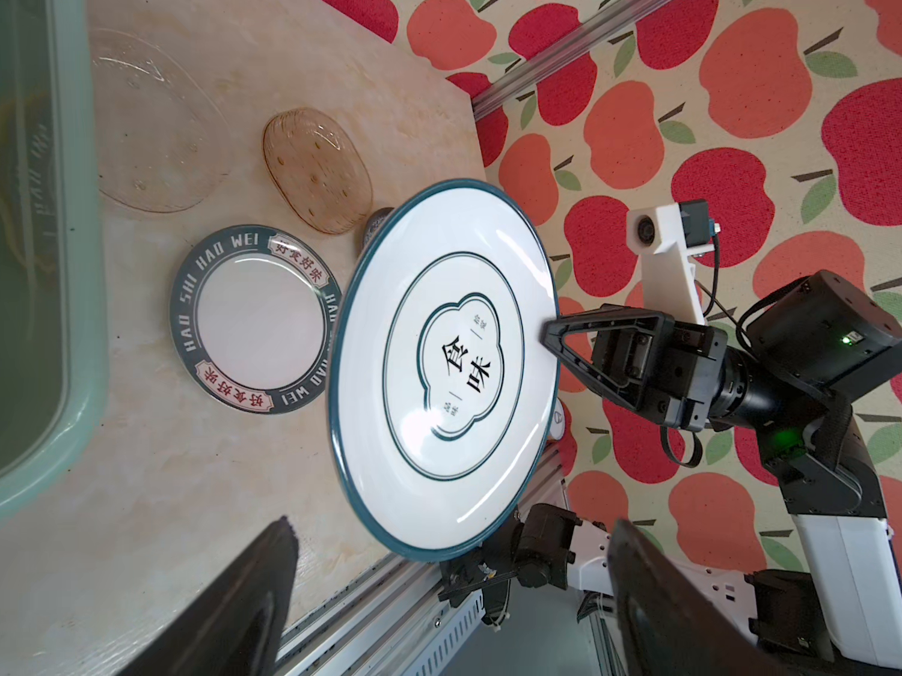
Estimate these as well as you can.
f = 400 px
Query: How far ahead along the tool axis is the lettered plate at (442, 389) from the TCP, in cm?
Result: 10.4 cm
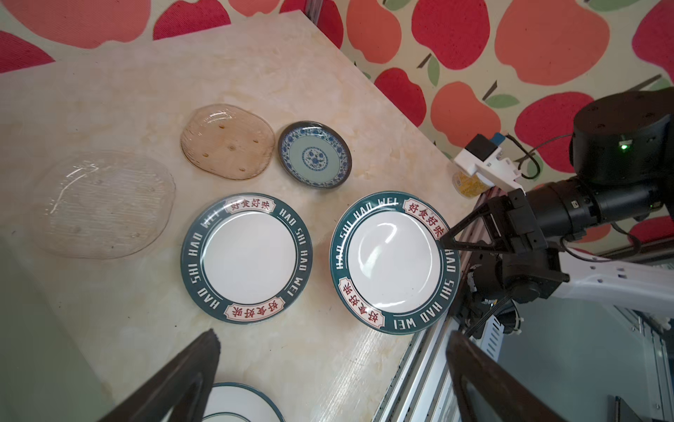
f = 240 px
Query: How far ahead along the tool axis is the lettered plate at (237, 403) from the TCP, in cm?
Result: 9.5 cm
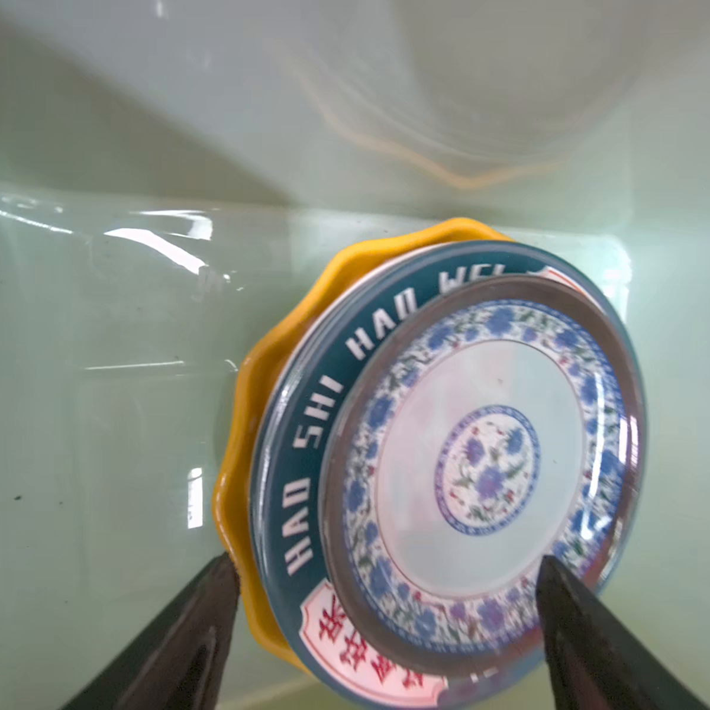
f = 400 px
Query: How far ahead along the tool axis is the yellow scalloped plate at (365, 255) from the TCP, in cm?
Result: 8.6 cm
